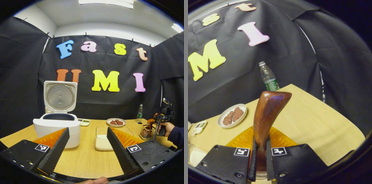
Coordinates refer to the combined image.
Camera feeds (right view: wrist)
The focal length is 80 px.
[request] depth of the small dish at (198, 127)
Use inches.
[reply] 12.5 inches.
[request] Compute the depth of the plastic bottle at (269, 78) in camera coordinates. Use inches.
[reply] 14.6 inches.
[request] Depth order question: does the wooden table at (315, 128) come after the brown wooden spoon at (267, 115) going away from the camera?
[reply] Yes.
